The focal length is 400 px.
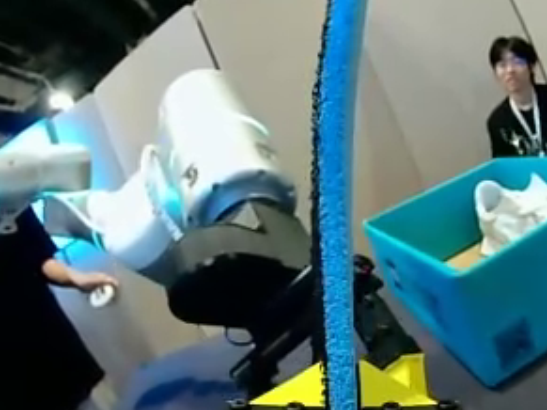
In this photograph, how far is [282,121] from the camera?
166.5 cm

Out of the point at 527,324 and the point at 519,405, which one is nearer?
the point at 519,405

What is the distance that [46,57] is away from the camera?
510.2cm

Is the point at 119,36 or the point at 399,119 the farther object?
the point at 119,36

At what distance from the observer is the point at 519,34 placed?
1.529m

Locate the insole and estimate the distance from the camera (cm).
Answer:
(343, 94), 7.9 cm

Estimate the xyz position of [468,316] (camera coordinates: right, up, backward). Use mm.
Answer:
(177, -104, -322)

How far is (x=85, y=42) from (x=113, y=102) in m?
4.295

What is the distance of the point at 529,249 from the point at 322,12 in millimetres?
1749

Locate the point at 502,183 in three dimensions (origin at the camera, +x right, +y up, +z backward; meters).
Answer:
(0.420, 0.043, -0.644)

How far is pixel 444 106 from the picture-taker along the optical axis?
5.717ft

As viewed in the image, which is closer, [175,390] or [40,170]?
[40,170]

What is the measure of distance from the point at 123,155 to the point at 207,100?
1.783 m

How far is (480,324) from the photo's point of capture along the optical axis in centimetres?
31.9

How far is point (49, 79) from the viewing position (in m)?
5.469

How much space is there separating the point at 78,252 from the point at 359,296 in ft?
6.590

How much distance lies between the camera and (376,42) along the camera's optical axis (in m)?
1.785

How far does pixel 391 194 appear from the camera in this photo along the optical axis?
1800 millimetres
